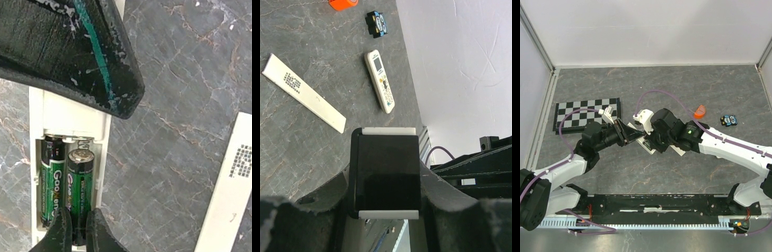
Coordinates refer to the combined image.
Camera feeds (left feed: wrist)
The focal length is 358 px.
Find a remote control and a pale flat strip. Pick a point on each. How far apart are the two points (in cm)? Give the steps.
Remote control: at (63, 118), depth ~ 12.5 cm
Pale flat strip: at (230, 199), depth ~ 28.6 cm
Gap across the image ~ 13.0 cm
Depth gap = 28.6 - 12.5 = 16.1 cm
Distance = sqrt(gap across the image**2 + depth gap**2) = sqrt(13.0**2 + 16.1**2) = 20.7 cm
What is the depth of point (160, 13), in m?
0.270
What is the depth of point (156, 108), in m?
0.281
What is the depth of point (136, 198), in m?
0.293
